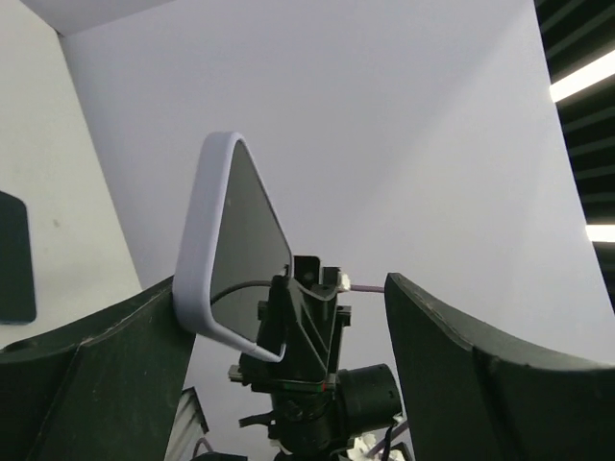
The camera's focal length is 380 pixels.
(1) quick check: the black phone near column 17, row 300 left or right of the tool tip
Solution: Left.
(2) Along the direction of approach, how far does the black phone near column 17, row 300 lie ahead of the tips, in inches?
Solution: Around 4.1 inches.
